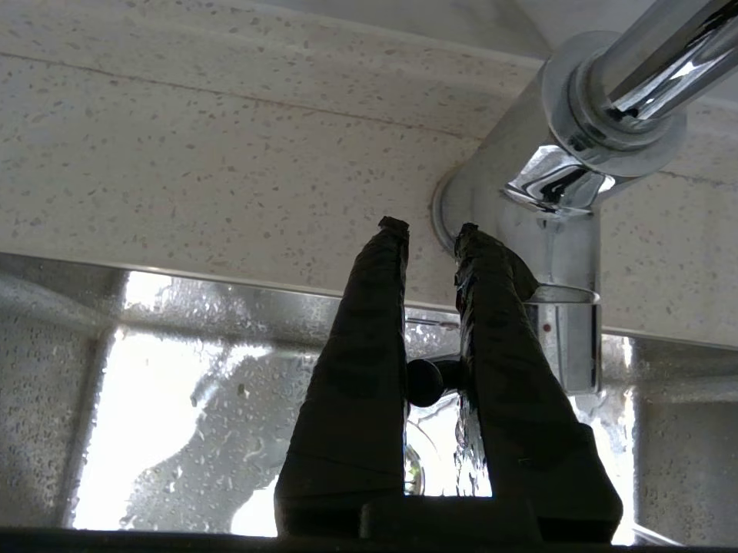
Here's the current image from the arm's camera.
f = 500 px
the spot at (649, 25) behind the spot at (494, 421) (depth) = 3.9 centimetres
the spot at (628, 313) range from camera = 24.9 centimetres
the faucet seen at (560, 177) depth estimate = 15.5 centimetres
distance camera to the spot at (501, 336) = 9.7 centimetres
the spot at (161, 432) camera depth = 35.8 centimetres
more remote of the spot at (167, 75) and the spot at (371, 422) = the spot at (167, 75)
